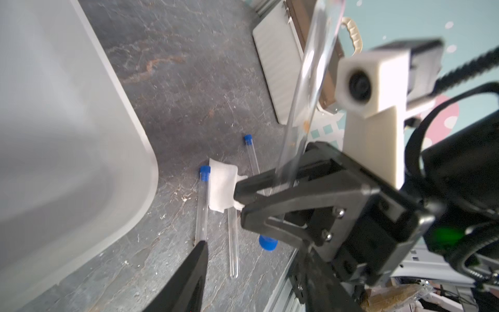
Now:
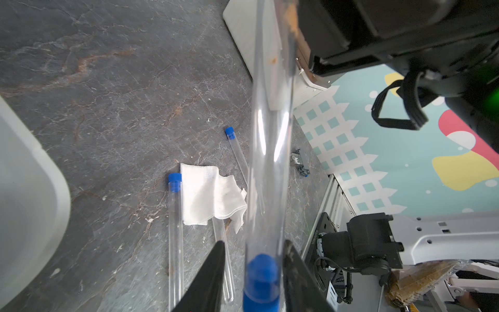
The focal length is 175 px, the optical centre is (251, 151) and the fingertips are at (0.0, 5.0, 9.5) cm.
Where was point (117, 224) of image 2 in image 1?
[163, 197]
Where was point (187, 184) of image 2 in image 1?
[213, 177]
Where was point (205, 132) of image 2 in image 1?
[229, 135]
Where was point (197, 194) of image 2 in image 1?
[220, 186]
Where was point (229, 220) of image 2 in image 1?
[239, 213]
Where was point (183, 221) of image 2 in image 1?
[209, 205]
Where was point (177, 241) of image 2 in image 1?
[202, 221]
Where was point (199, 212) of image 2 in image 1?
[220, 201]
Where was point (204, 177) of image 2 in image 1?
[226, 173]
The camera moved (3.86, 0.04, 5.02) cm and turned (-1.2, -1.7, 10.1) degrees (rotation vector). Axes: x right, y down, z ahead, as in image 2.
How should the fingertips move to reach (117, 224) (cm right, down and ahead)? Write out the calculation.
Same point in image 1: (163, 197)
Lens distortion: small
Corrected for the turn = (163, 197) rotated by (1.2, 1.7, -10.1) degrees = (179, 206)
Parallax in x = 179 - 117 = 62 px
Pixels from centre = 179 - 251 = -72 px
Depth = (focal length * move right - pixels from centre * move ahead) / parallax = (175 * 3.86 - (-72) * 5.02) / 62 = (675.5 - (-361.44)) / 62 = 1036.94 / 62 = 16.7 cm
Right of the camera ≈ -12.9 cm
Down from the camera ≈ 6.6 cm
Offset = (right, down, depth) - fingertips = (-12.9, 6.6, 16.7) - (0.0, 5.0, 9.5) = (-12.9, 1.6, 7.2) cm
If I closed now, would that point be between the fingertips? no
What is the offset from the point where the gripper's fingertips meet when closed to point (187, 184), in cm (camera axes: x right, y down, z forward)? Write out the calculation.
Same point in image 1: (213, 177)
Lens distortion: small
Corrected for the turn = (213, 177) rotated by (1.2, 1.7, -10.1) degrees = (223, 179)
Parallax in x = 223 - 187 = 36 px
Pixels from centre = 223 - 251 = -28 px
Depth = (focal length * move right - pixels from centre * move ahead) / parallax = (175 * 3.86 - (-28) * 5.02) / 36 = (675.5 - (-140.56)) / 36 = 816.06 / 36 = 22.7 cm
Right of the camera ≈ -8.4 cm
Down from the camera ≈ 4.1 cm
Offset = (right, down, depth) - fingertips = (-8.4, 4.1, 22.7) - (0.0, 5.0, 9.5) = (-8.4, -0.9, 13.2) cm
If I closed now, would that point be between the fingertips? no
